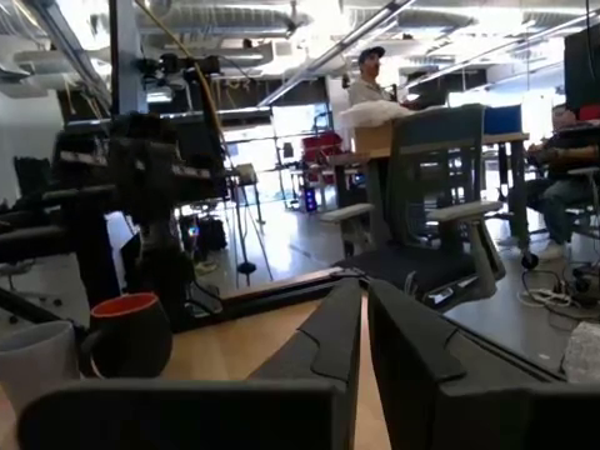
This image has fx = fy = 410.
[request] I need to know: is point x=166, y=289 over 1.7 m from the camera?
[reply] no
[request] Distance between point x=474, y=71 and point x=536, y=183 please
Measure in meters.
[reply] 3.06 m
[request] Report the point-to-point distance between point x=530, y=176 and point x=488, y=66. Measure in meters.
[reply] 2.99 m
